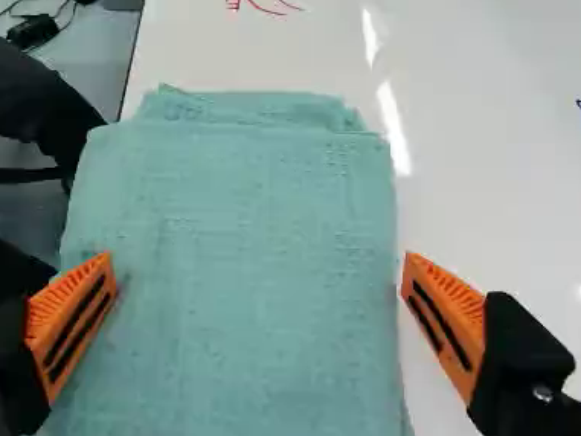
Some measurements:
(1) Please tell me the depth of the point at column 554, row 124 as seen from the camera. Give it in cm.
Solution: 27.4 centimeters.
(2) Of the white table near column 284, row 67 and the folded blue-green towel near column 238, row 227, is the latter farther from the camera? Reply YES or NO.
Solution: NO.
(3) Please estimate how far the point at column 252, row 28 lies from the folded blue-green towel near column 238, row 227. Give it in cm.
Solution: They're about 19.4 centimeters apart.
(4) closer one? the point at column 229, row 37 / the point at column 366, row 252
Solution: The point at column 366, row 252 is closest.
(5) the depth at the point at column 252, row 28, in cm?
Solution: Around 29.8 centimeters.
